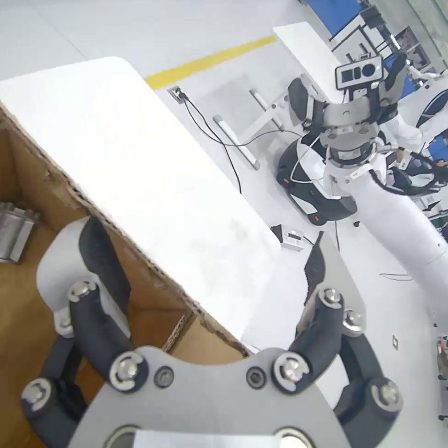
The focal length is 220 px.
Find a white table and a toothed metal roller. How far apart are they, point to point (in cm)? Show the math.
White table: at (118, 141), depth ≈ 39.5 cm
Toothed metal roller: at (8, 234), depth ≈ 22.8 cm
Gap across the image ≈ 17.1 cm
Depth gap = 39.5 - 22.8 = 16.7 cm
Straight-line distance = sqrt(gap across the image^2 + depth gap^2) = sqrt(17.1^2 + 16.7^2) = 23.9 cm
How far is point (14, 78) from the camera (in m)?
0.322
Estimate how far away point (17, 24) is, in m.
0.958
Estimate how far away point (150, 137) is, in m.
0.438
